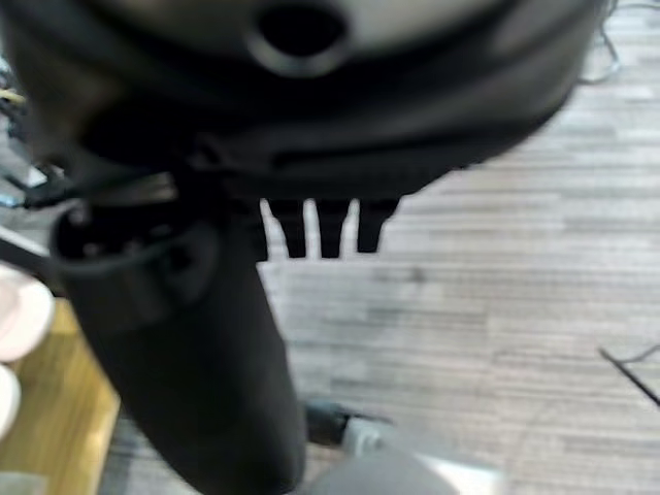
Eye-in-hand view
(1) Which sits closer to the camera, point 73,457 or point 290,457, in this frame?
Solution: Point 290,457 is closest.
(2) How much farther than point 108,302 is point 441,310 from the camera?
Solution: Depth difference is 505 millimeters.
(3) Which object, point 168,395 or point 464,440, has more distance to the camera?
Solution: Point 464,440 is further away.
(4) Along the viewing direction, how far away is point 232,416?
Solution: It's 84 millimeters away.
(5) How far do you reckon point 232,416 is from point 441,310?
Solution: About 539 millimeters.
